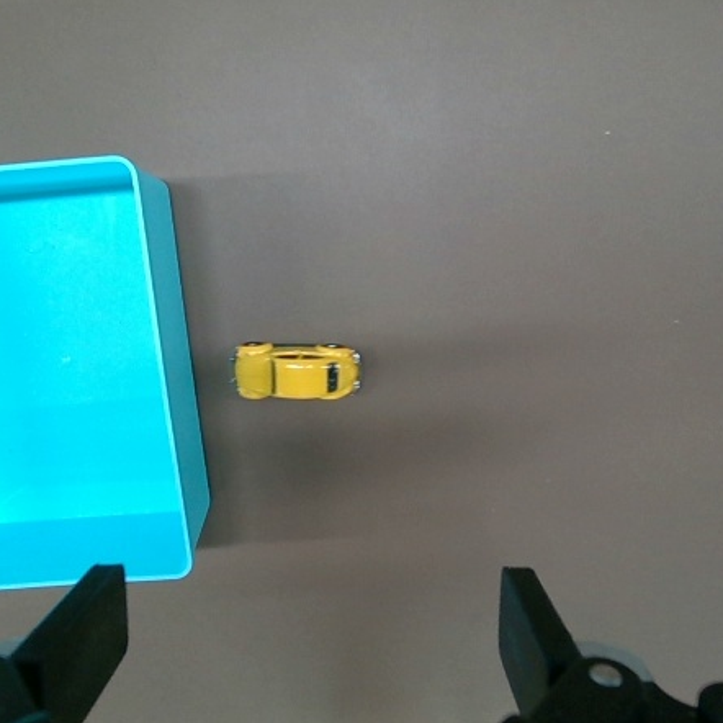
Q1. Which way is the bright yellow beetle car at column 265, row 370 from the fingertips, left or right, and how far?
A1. 6.6 centimetres left

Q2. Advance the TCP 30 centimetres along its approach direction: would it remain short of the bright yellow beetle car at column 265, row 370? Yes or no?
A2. Yes

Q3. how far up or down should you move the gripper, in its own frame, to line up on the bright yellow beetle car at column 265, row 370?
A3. 0.5 centimetres up

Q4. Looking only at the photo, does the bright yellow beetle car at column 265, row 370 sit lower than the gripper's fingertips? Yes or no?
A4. No

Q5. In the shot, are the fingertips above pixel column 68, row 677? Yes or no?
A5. Yes

